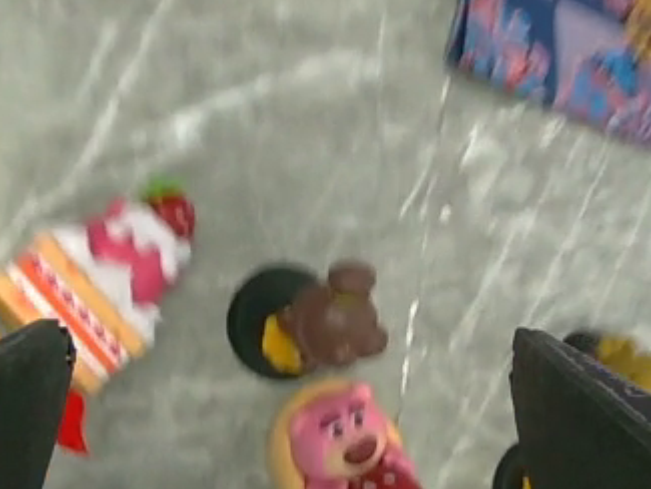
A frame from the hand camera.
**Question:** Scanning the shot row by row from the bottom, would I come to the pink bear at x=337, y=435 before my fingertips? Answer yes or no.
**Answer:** Yes

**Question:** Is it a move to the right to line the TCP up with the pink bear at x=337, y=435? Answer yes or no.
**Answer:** Yes

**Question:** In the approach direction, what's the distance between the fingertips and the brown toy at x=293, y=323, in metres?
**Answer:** 0.073 metres

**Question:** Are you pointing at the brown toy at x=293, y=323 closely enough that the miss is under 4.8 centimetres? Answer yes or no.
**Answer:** No

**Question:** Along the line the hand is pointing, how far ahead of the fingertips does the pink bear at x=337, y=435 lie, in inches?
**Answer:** 1.9 inches

